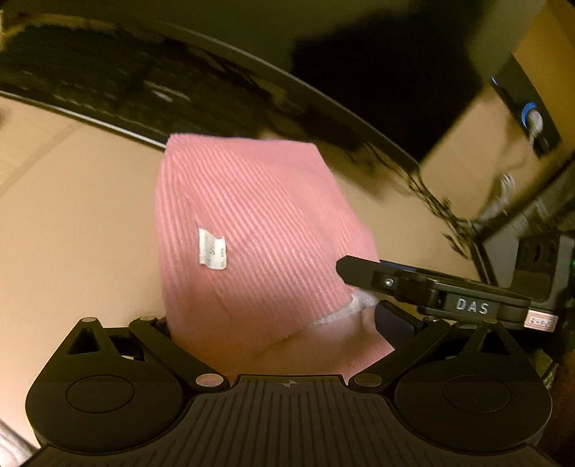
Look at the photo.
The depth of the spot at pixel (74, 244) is 16 cm.
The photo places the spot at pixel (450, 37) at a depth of 19 cm.
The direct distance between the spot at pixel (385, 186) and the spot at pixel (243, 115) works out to 33 cm.
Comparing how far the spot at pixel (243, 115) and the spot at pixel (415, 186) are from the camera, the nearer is the spot at pixel (243, 115).
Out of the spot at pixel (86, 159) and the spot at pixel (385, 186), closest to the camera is the spot at pixel (86, 159).
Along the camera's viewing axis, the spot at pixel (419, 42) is 21 cm out.
